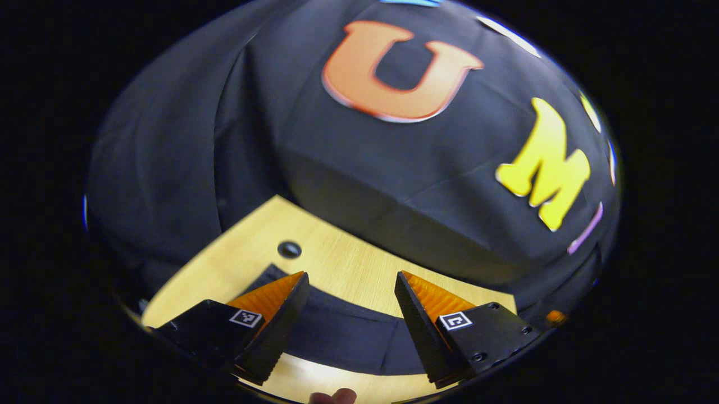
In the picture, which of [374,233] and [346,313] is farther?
[374,233]

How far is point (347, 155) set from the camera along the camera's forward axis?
36.1 cm

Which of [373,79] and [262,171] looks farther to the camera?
[262,171]

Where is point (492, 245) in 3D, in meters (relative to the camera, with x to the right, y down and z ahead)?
(0.364, 0.123, 0.380)

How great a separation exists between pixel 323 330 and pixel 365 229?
0.297m

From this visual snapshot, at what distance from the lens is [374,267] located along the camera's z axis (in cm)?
42.2

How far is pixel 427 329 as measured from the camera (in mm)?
66

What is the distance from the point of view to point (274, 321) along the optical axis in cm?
6.8

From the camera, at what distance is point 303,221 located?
45.7 centimetres

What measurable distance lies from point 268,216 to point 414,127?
0.409m

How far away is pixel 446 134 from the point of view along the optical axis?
29.5cm

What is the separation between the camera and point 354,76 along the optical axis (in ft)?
0.905

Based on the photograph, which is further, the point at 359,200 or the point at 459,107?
the point at 359,200

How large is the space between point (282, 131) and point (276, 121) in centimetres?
3.6

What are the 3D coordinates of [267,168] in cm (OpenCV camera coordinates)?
(-25.4, -12.0, 44.8)

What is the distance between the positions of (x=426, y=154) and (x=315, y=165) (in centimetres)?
24.1

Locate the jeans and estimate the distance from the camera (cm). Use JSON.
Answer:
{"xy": [342, 334], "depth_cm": 24.4}

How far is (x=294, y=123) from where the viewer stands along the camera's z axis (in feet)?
1.145
